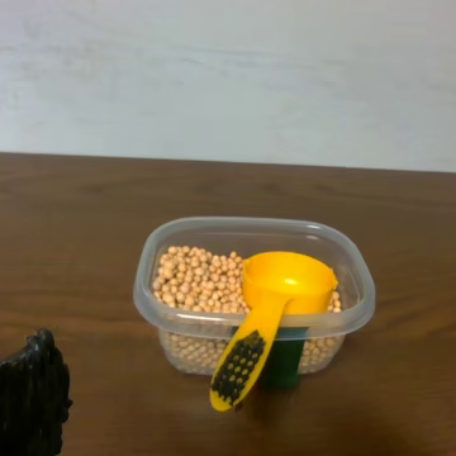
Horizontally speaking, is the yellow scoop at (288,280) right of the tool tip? Yes.
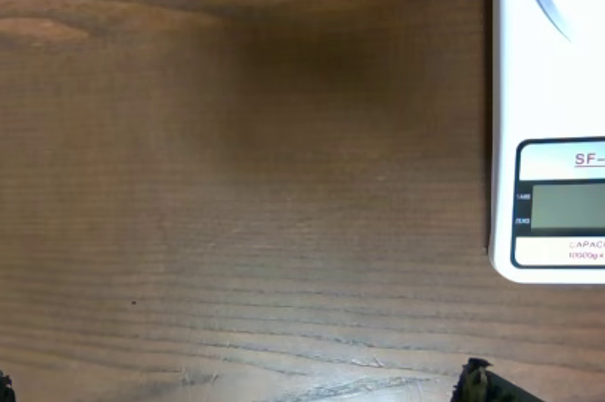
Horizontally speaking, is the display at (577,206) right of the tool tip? Yes.
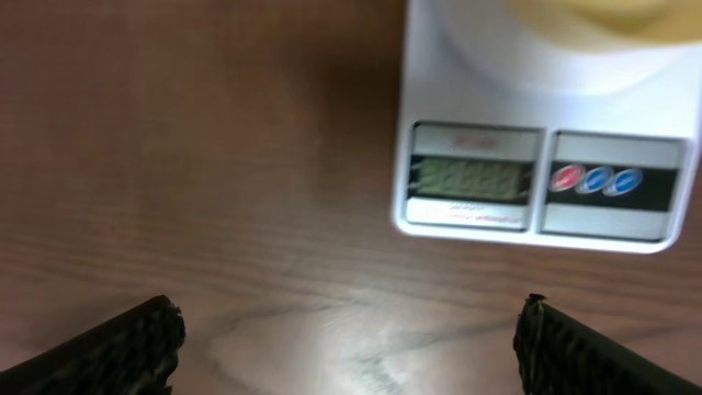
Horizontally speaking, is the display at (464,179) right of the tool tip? Yes.
